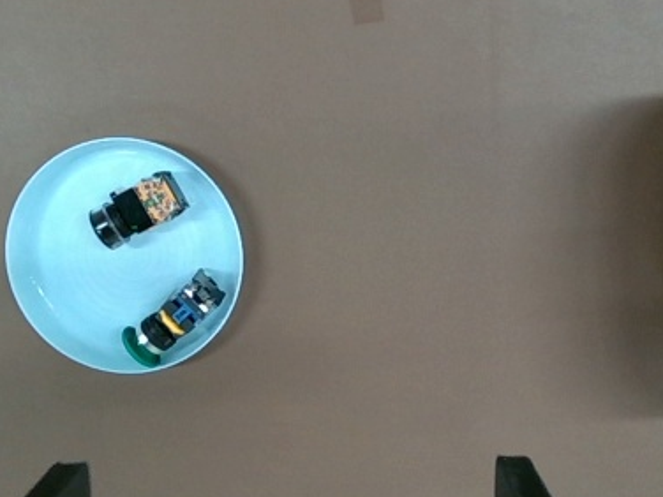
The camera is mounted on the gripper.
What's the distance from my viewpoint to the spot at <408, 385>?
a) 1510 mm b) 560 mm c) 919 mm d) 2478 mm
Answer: b
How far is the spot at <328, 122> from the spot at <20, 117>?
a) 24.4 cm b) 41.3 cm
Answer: a
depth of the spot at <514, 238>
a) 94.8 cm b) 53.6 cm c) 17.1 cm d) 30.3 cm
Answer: b
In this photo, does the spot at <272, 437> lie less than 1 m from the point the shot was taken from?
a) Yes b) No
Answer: a
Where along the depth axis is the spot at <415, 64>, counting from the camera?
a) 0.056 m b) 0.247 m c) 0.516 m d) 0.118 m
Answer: c
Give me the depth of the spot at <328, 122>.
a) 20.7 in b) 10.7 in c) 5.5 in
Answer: a
